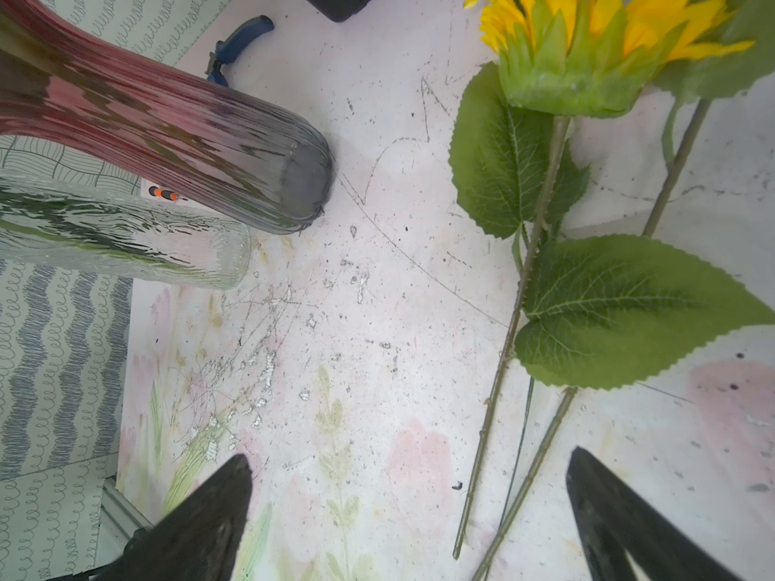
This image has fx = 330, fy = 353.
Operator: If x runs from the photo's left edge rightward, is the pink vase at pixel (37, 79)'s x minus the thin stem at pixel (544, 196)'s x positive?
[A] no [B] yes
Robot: [A]
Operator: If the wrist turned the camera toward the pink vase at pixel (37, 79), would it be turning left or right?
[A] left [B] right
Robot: [A]
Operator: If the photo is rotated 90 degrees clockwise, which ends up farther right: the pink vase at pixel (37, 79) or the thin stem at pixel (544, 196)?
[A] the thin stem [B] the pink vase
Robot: [B]
